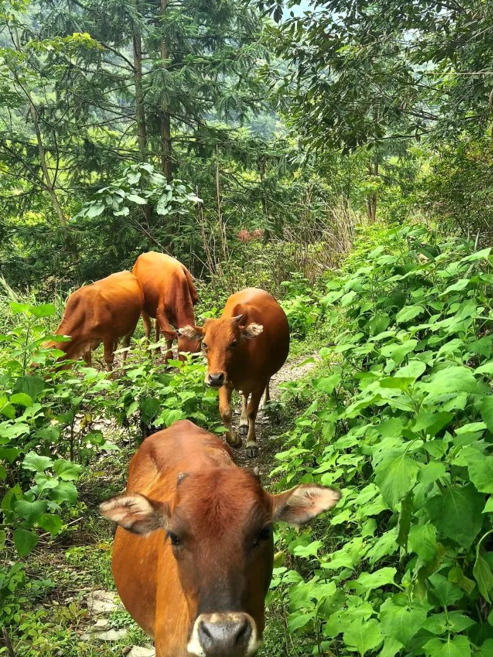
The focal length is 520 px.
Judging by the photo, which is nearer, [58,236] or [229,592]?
[229,592]

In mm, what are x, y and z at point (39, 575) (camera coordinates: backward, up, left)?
(-3652, -1734, 1453)

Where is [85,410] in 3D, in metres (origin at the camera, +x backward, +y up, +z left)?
(-4.67, -0.73, 1.44)

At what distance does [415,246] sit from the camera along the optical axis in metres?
4.08

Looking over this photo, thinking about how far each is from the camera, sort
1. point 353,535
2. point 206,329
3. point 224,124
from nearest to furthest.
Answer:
point 353,535 → point 206,329 → point 224,124

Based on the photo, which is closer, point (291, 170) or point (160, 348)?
point (160, 348)

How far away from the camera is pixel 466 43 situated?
15.5ft

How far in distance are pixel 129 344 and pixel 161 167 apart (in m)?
6.91

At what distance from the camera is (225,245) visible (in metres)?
9.05

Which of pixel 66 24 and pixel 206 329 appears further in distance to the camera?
pixel 66 24

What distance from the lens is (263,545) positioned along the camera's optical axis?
6.61ft

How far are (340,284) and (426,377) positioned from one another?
2581mm

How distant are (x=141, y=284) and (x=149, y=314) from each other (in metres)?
0.52

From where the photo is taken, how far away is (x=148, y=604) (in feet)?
8.49

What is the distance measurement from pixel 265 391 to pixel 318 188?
25.3 feet

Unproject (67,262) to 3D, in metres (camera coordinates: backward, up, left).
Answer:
(-12.47, 1.55, 4.22)

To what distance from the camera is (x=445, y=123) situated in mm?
5484

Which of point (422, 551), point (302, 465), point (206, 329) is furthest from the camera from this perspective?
point (206, 329)

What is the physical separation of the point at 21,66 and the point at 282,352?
376 inches

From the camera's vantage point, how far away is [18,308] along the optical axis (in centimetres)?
356

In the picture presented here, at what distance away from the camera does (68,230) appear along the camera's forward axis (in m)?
12.2

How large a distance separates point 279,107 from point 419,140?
6.23 feet

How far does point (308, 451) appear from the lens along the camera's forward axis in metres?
3.78
